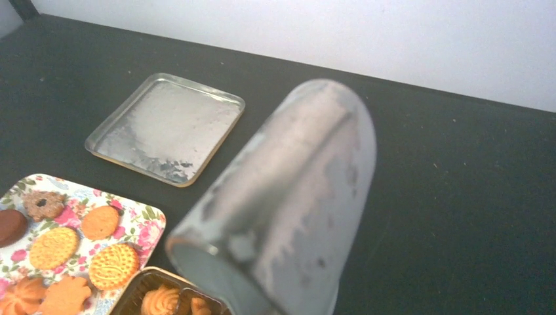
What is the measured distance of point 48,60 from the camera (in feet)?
1.791

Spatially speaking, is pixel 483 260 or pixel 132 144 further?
pixel 132 144

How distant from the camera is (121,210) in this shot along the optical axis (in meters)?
0.351

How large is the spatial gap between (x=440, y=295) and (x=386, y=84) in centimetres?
35.1

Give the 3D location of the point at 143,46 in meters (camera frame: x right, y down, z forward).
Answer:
(-0.268, -0.227, 0.575)

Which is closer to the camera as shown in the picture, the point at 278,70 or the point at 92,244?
the point at 92,244

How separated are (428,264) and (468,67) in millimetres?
347

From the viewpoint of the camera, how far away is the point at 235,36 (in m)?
0.567

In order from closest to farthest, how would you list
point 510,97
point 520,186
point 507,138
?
point 520,186, point 507,138, point 510,97

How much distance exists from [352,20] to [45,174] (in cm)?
51.9

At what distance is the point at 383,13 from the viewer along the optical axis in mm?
450

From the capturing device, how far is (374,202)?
364 millimetres

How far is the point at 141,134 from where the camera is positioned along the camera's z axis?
42.6 cm

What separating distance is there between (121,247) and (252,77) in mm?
344

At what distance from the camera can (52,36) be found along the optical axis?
59.9 centimetres

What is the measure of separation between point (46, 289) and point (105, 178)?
14.1 cm

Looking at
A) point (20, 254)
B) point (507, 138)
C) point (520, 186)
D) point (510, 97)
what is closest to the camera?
point (20, 254)

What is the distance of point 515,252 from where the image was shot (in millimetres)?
325

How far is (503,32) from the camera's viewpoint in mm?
418

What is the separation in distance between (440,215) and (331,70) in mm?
314

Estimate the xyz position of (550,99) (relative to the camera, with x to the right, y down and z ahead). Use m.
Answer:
(0.461, -0.098, 0.471)

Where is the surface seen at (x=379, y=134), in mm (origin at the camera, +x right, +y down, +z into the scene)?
(161, -37, 435)

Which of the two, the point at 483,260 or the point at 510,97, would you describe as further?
the point at 510,97
